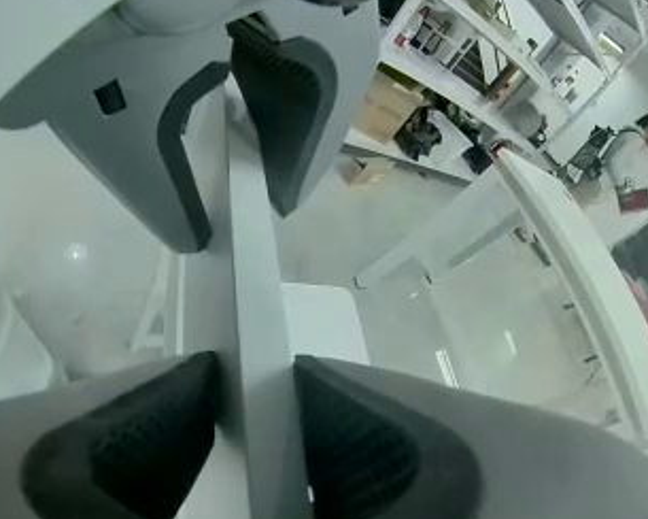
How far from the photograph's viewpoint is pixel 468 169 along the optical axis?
2490 millimetres

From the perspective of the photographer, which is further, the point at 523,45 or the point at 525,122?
the point at 525,122

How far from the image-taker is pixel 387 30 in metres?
1.177

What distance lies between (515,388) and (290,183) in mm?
2064

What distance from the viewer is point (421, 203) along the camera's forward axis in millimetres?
2143

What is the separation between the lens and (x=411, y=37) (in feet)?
4.187

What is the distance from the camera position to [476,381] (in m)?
1.559

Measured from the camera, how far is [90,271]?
817mm

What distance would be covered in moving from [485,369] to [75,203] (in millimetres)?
1989

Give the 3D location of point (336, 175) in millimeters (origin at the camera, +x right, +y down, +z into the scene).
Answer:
(80, -462, 1752)

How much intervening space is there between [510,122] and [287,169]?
3.010m

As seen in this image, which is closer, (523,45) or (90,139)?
(90,139)

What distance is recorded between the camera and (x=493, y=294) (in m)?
2.080

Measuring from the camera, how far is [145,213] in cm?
10.4

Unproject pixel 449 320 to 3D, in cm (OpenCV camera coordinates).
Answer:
(64.0, 31.6, 166.6)

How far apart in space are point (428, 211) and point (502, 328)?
2.815 ft

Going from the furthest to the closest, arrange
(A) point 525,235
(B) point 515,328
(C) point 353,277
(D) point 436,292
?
(A) point 525,235 > (B) point 515,328 > (D) point 436,292 > (C) point 353,277
